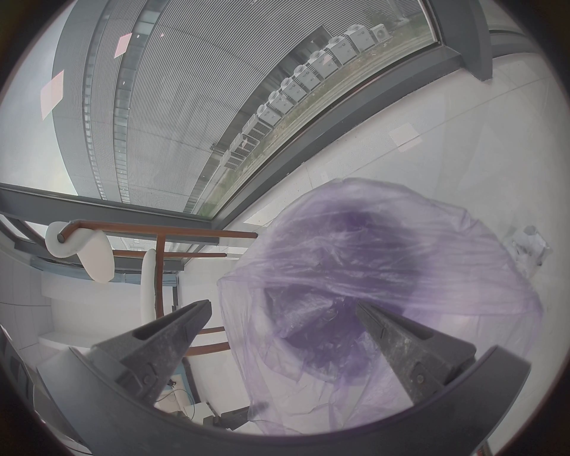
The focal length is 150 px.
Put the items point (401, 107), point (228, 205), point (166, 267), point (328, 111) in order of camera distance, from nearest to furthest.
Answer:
point (401, 107) → point (328, 111) → point (228, 205) → point (166, 267)

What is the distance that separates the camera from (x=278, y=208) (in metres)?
0.596

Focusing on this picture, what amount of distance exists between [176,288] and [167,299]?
0.911 feet

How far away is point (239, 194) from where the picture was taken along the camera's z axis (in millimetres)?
725

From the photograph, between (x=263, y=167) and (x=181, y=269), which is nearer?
(x=263, y=167)

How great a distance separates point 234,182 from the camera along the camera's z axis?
2.246ft

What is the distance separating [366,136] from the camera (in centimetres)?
36.0

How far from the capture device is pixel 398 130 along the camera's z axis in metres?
0.294

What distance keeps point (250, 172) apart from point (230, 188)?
0.152 m

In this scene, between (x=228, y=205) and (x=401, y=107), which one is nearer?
(x=401, y=107)

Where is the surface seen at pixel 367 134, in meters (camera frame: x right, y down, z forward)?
(0.232, -0.260, 0.356)

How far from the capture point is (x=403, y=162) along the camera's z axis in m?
0.290

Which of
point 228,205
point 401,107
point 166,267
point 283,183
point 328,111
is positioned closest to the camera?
point 401,107

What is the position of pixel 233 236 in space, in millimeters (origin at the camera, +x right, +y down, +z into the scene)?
(-201, 34, 592)

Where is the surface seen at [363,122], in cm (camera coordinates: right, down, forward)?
(23.1, -30.9, 36.5)

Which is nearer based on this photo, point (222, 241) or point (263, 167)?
point (263, 167)

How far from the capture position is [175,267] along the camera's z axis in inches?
73.03

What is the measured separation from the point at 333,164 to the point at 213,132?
39.5 centimetres

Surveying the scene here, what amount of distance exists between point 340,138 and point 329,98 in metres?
0.130

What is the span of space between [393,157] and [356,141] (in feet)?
0.397

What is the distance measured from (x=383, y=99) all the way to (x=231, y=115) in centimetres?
44.0

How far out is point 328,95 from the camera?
0.355 m

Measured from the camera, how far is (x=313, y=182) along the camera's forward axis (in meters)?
0.479
